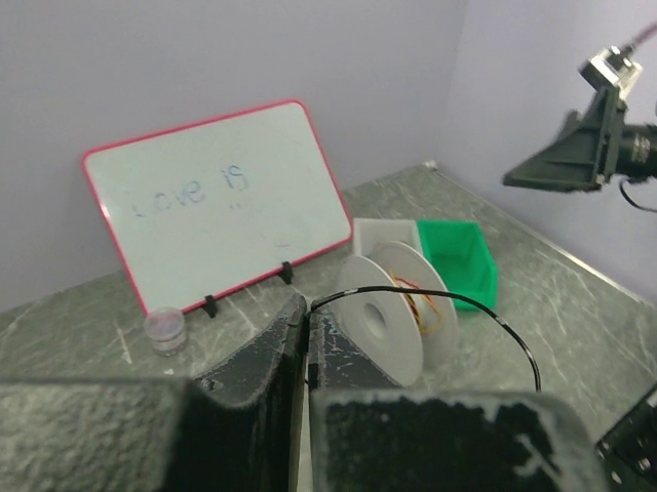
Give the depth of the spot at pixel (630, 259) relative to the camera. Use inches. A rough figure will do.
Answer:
35 in
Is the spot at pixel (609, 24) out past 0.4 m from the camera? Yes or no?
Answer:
yes
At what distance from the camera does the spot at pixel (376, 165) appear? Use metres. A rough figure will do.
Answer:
1.11 m
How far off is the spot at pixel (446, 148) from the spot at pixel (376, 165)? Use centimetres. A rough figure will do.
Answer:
21 cm
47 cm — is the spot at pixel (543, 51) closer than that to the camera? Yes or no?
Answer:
no
